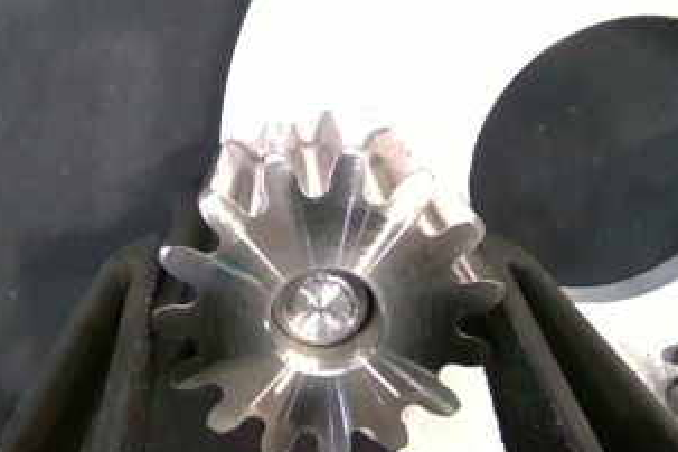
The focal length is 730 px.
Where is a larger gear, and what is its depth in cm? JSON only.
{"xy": [330, 318], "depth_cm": 10.7}
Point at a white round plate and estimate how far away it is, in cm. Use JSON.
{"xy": [415, 57], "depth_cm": 12.1}
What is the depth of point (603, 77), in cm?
12.5
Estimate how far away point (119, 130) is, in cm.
13.8
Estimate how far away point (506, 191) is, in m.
0.134
